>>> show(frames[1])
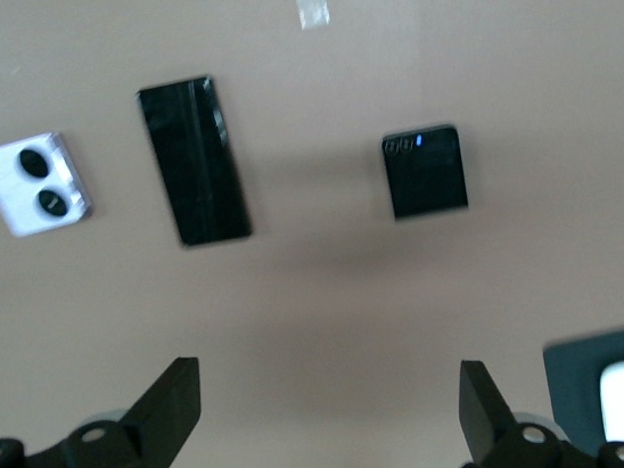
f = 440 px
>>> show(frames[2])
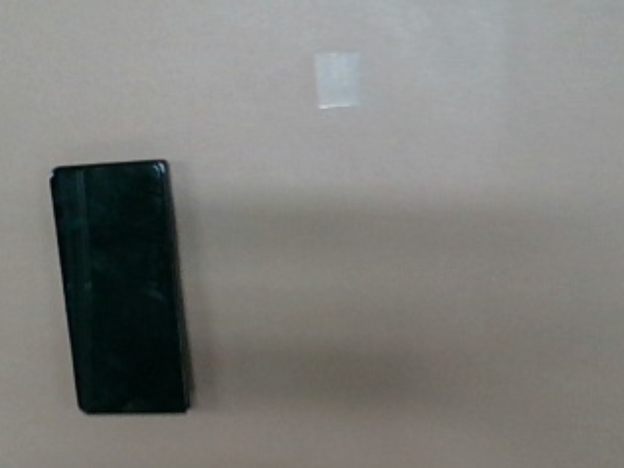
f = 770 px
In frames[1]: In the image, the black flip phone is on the right.
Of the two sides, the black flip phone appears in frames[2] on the left.
